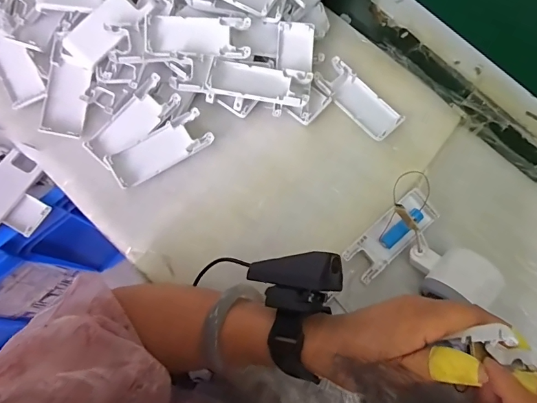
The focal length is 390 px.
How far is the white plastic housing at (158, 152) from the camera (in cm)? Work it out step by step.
Opposite edges: (120, 183), (210, 132)
Actual size ≈ 10.8 cm
Size in pixels = √((210 - 120)² + (183 - 132)²) = 103 px
Depth = focal length × actual size / size in pixels = 390 × 10.8 / 103 = 40.9 cm
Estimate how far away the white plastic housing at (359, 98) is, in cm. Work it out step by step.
Opposite edges: (318, 72), (387, 135)
Actual size ≈ 10.2 cm
Size in pixels = √((387 - 318)² + (135 - 72)²) = 93 px
Depth = focal length × actual size / size in pixels = 390 × 10.2 / 93 = 42.8 cm
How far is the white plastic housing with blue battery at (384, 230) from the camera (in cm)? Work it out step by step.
Opposite edges: (345, 261), (421, 191)
Actual size ≈ 10.4 cm
Size in pixels = √((421 - 345)² + (261 - 191)²) = 103 px
Depth = focal length × actual size / size in pixels = 390 × 10.4 / 103 = 39.4 cm
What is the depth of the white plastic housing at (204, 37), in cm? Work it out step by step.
Opposite edges: (145, 43), (250, 49)
Actual size ≈ 10.9 cm
Size in pixels = √((250 - 145)² + (49 - 43)²) = 105 px
Depth = focal length × actual size / size in pixels = 390 × 10.9 / 105 = 40.5 cm
